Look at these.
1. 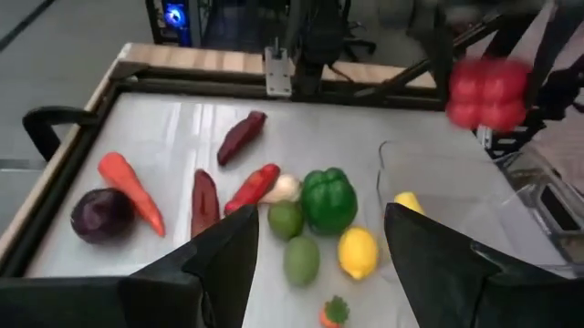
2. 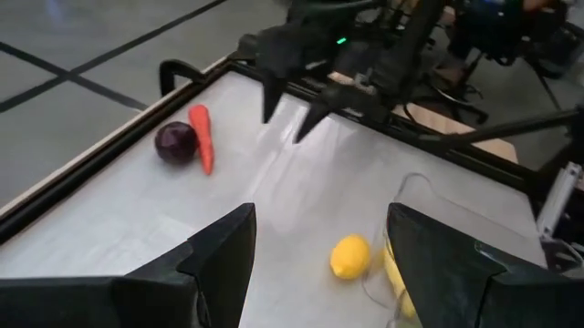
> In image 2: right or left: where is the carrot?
Left
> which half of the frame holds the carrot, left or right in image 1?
Left
